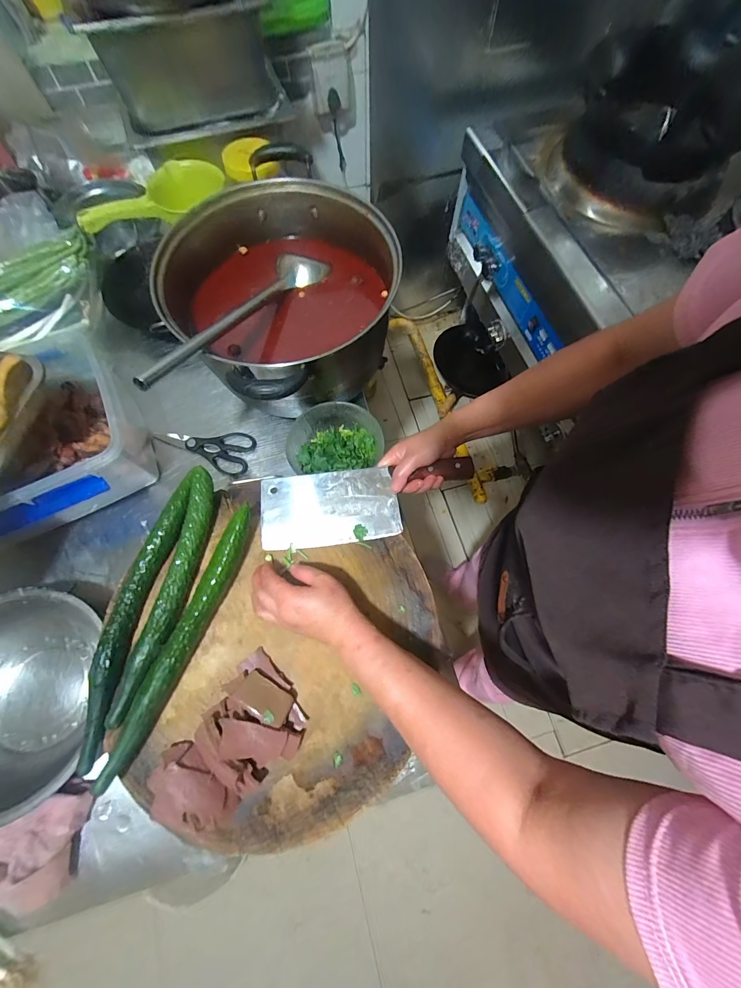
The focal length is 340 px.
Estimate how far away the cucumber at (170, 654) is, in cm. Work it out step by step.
Edges: (251, 515), (97, 798)
Physical size: about 38.0 cm
Size in pixels = sqrt((251 - 97)^2 + (798 - 515)^2) = 322 px
Depth = focal length * physical size / size in pixels = 340 * 38.0 / 322 = 40.1 cm
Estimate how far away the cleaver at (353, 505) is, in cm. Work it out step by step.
Edges: (259, 501), (473, 476)
Physical size: about 29.8 cm
Size in pixels = sqrt((473 - 259)^2 + (501 - 476)^2) = 215 px
Depth = focal length * physical size / size in pixels = 340 * 29.8 / 215 = 47.1 cm
